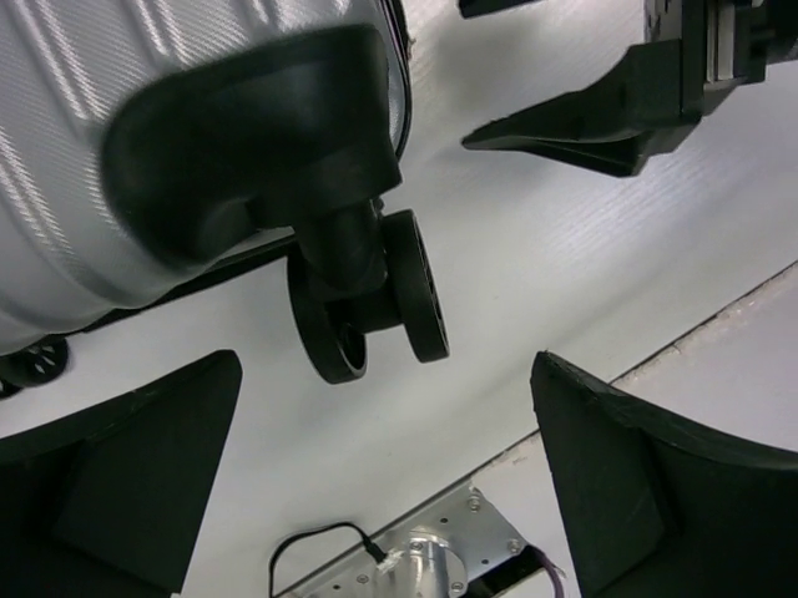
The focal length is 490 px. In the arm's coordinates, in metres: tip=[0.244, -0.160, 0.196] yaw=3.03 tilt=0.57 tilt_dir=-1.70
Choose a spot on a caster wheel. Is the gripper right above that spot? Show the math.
Caster wheel: pixel (368, 312)
Where the gripper would land: (384, 319)
Error right in the image ≈ -0.006 m
Error up in the image ≈ 0.002 m
Image right, in the arm's axes = (cos(yaw), sin(yaw)) = (cos(3.03), sin(3.03)) = (-0.994, 0.111)
Image up, in the arm's axes = (-sin(yaw), cos(yaw)) = (-0.111, -0.994)
Move = error right × image right + error up × image up = -0.006 × (-0.994, 0.111) + 0.002 × (-0.111, -0.994) = (0.006, -0.003) m
Goal = tip + move = (0.244, -0.160) + (0.006, -0.003) = (0.250, -0.163) m
Length of the move = √(0.006² + (-0.003)²) = 0.007 m
Lined up (within 0.02 m)? 0.007 < 0.02, so yes
